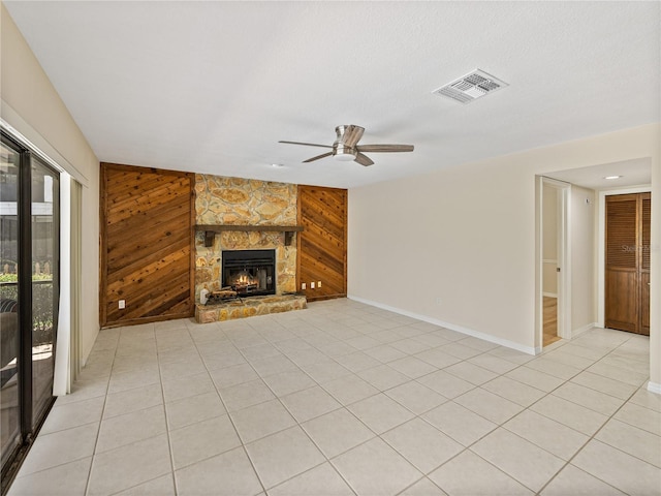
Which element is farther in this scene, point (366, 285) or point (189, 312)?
point (366, 285)

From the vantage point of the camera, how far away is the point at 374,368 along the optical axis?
10.8 feet

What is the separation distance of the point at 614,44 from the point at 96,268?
5825mm

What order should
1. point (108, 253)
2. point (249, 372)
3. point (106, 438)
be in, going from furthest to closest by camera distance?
point (108, 253) > point (249, 372) > point (106, 438)

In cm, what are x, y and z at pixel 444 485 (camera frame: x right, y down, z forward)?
(66, 137, 174)

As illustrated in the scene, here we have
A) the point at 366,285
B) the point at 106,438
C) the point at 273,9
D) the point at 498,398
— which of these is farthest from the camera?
the point at 366,285

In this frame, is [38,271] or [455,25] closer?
[455,25]

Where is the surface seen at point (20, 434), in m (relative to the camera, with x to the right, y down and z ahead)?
(-2.07, 1.24, 2.02)

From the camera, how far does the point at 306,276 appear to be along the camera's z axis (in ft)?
21.3

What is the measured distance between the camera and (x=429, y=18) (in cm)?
149

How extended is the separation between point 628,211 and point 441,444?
4796 millimetres

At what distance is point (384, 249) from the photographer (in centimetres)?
605

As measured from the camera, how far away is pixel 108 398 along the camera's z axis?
2.65m

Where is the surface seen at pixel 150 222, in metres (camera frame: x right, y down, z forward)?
(-2.93, -0.41, 4.92)

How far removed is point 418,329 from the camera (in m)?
4.70

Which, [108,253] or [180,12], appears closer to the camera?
[180,12]

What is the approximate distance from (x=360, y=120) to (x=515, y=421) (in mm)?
2789

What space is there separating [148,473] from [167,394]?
996mm

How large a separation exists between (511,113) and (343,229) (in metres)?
4.62

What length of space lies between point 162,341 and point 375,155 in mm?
3813

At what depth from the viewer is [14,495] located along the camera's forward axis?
1641mm

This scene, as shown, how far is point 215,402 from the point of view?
2604 mm

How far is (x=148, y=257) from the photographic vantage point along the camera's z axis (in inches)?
194
